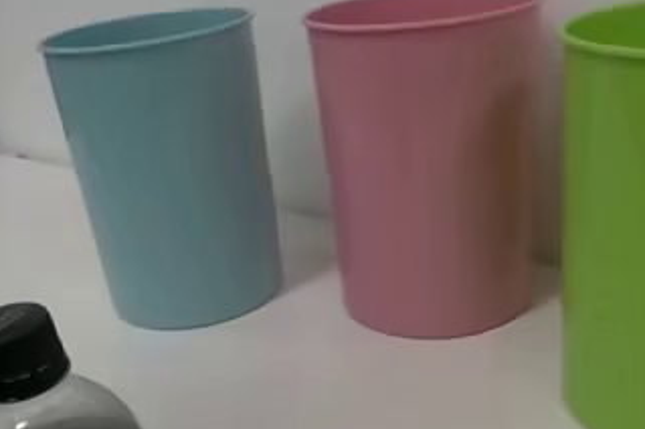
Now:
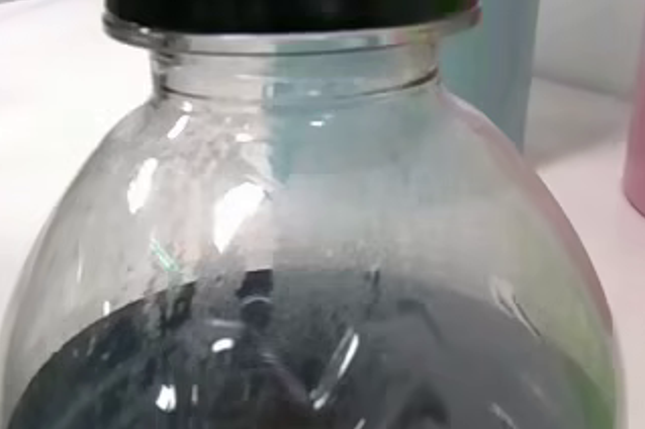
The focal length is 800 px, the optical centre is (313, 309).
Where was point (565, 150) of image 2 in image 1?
[311, 275]
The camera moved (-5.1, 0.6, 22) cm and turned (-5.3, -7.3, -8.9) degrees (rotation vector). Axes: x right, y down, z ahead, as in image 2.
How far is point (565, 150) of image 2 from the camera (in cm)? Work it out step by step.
Match in image 1: (311, 275)
Lens distortion: small
Without the rotation = (311, 275) rotated by (5.3, 7.3, 8.9) degrees = (425, 208)
Parallax in x = 425 − 565 = -140 px
Pixels from centre = 425 − 313 = 112 px
Depth = (focal length × move right − pixels from centre × move ahead) ÷ parallax = (800 × (-5.1) − 112 × 22) ÷ (-140) = (-4080 − 2464) ÷ (-140) = -6544 ÷ (-140) = 46.7 cm
